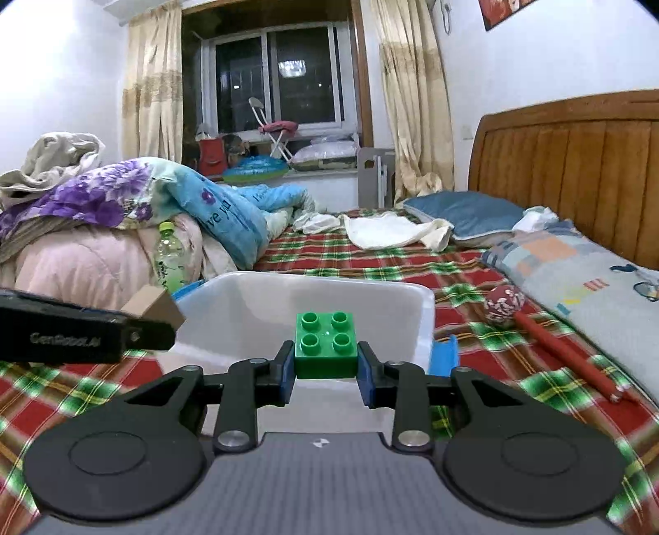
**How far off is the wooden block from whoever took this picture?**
17.3 centimeters.

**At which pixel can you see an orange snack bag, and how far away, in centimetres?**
No orange snack bag visible.

